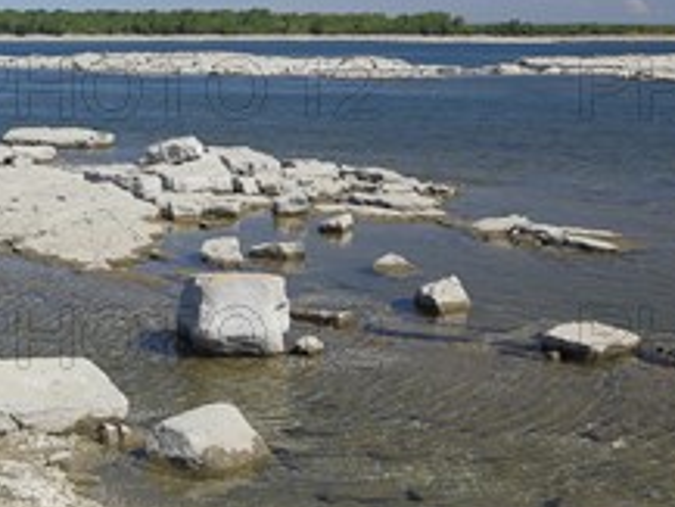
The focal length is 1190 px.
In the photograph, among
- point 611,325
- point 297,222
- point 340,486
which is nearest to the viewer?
point 340,486

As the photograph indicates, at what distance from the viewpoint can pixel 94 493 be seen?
33.8ft

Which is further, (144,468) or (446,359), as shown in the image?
(446,359)

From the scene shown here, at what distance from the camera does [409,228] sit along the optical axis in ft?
81.3

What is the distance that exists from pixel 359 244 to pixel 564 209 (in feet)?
22.5

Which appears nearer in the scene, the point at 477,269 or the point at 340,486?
the point at 340,486

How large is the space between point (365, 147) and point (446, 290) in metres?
24.0

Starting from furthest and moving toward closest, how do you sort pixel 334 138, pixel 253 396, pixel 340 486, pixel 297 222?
pixel 334 138, pixel 297 222, pixel 253 396, pixel 340 486

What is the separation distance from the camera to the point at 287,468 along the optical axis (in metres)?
11.1

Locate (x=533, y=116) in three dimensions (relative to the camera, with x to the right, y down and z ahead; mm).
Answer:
(8977, -6337, 55268)

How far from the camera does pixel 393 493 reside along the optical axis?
34.8 ft

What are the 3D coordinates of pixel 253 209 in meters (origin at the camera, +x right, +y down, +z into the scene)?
(-1.89, -0.98, 26.55)

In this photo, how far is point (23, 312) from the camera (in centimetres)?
1689

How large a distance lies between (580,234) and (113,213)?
357 inches

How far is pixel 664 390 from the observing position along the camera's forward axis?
1394 centimetres

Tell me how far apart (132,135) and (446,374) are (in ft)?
106

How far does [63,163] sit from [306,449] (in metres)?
24.2

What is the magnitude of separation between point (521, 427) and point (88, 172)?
19432mm

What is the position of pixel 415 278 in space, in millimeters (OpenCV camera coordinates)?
(1261, 394, 19787)

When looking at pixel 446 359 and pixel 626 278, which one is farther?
pixel 626 278

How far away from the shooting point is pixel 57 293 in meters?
18.1

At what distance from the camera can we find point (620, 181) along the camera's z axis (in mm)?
32877

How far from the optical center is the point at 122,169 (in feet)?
96.7
